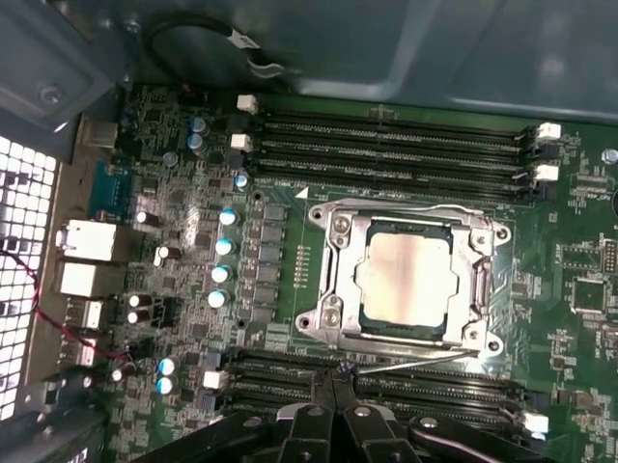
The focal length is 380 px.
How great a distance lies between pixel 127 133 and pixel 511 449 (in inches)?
8.06

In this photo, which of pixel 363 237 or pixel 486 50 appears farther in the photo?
pixel 363 237

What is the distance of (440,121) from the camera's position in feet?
0.660

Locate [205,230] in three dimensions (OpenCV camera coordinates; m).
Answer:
(-0.054, -0.004, 0.202)

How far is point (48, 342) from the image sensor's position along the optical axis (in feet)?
0.574

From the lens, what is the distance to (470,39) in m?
0.147

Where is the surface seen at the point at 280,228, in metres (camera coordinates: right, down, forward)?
(-0.014, -0.004, 0.193)

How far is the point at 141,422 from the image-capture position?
195 millimetres

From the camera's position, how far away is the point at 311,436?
0.098m

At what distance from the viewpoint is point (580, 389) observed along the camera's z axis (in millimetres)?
186

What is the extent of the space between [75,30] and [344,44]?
0.336 ft

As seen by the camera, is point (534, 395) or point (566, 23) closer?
point (566, 23)

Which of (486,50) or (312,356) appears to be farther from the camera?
(312,356)

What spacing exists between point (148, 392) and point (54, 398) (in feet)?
0.135

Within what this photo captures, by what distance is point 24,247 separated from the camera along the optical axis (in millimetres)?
157

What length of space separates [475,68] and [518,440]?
0.551ft

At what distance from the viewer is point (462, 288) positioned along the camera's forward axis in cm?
18.6

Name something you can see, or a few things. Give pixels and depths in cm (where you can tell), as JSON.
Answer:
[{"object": "motherboard", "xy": [289, 270], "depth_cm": 19.8}, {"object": "thin lever wire", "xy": [415, 363]}, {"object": "cpu", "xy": [406, 278], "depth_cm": 18.7}]
